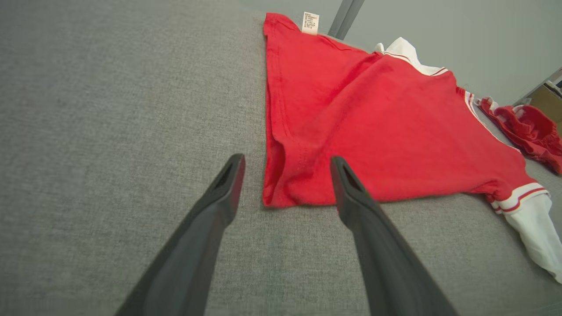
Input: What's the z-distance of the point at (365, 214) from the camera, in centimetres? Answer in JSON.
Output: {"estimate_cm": 7.7}
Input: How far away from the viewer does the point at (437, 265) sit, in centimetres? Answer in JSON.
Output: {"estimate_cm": 17.4}
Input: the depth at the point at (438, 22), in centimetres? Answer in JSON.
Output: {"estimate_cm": 64.6}
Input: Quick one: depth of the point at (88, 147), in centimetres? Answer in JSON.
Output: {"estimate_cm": 13.3}
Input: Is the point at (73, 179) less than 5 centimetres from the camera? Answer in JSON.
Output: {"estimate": false}
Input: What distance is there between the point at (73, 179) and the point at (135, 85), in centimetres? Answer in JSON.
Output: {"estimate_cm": 8.5}
